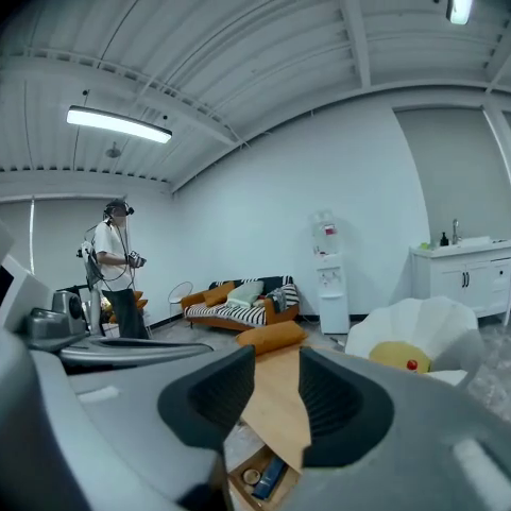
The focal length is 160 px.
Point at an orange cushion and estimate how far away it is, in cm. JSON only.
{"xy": [214, 297], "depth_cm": 215.4}
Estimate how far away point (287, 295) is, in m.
1.686
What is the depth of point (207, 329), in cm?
221.7
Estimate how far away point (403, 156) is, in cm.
123.8
